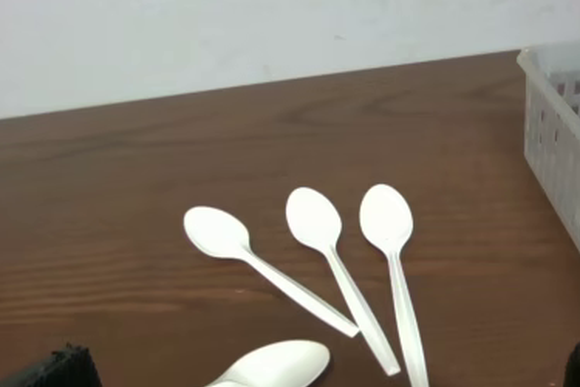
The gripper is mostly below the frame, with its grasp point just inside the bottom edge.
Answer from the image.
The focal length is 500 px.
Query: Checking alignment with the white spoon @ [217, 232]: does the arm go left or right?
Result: left
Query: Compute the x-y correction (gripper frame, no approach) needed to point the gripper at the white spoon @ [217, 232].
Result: 8.0 cm left, then 11.7 cm down
